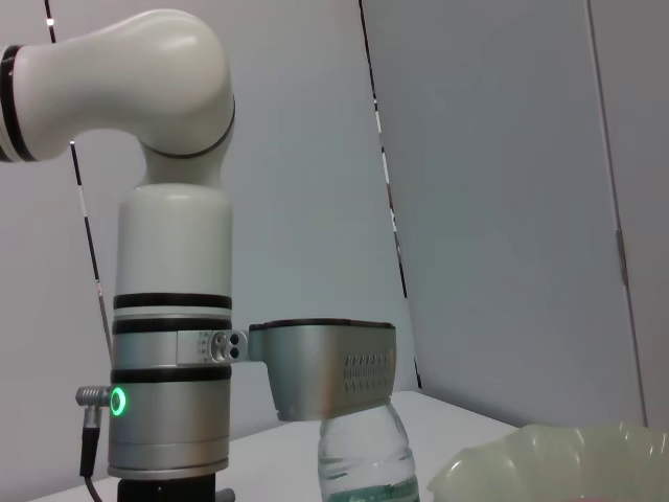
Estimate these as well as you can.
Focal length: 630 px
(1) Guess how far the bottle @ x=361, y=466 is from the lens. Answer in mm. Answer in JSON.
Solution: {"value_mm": 369}
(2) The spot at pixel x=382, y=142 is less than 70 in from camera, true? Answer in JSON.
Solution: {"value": true}
